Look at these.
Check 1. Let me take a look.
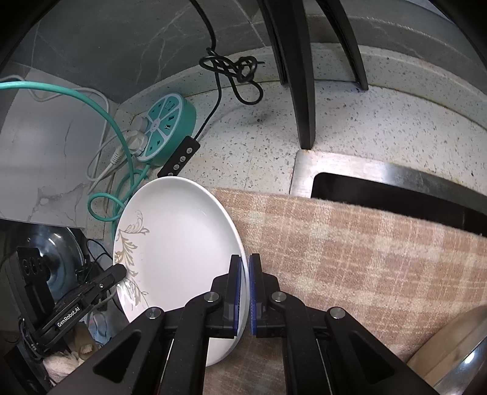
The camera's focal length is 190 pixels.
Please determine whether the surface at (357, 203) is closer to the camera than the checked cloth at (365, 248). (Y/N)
N
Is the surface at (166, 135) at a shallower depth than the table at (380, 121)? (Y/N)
N
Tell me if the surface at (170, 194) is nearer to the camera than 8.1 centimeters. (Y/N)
N
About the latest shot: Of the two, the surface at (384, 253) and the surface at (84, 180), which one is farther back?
The surface at (84, 180)
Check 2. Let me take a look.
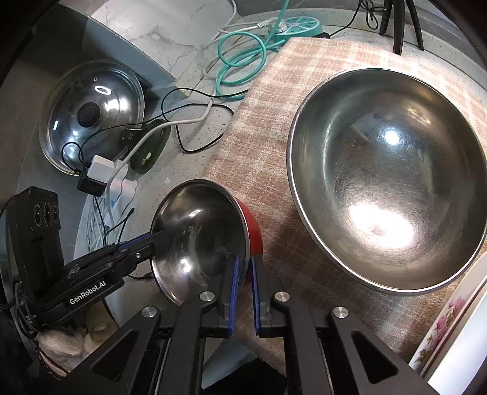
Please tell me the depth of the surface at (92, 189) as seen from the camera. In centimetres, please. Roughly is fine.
About 30 centimeters
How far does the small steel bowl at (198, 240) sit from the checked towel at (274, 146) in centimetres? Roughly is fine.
About 12 centimeters
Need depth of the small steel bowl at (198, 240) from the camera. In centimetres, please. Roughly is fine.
About 18 centimeters
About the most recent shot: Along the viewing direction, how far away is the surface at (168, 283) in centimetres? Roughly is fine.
About 15 centimeters
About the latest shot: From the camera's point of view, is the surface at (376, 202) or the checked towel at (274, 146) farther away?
The checked towel at (274, 146)
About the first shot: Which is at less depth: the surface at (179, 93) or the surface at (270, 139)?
The surface at (270, 139)
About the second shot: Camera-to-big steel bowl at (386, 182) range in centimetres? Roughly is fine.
About 13 centimeters
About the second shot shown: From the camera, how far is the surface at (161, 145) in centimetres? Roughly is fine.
About 34 centimeters
